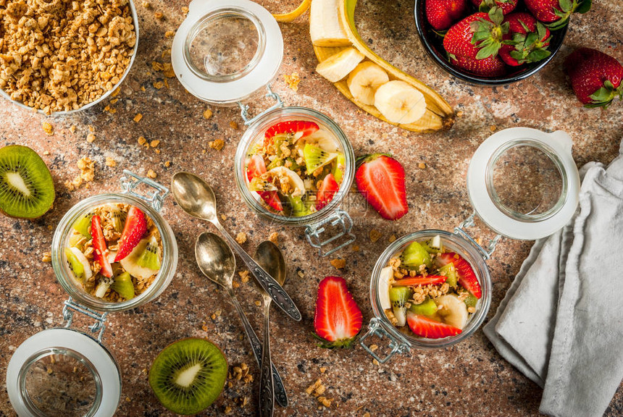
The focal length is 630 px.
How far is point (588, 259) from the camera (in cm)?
45.1
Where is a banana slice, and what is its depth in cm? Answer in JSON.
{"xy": [400, 102], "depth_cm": 44.4}
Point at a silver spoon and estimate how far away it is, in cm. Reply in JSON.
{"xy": [222, 276], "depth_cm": 45.3}
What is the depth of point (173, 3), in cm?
47.1
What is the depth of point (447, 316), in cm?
42.6
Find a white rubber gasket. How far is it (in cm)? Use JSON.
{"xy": [495, 211], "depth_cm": 43.7}
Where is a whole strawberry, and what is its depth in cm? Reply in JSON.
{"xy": [477, 43], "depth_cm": 41.2}
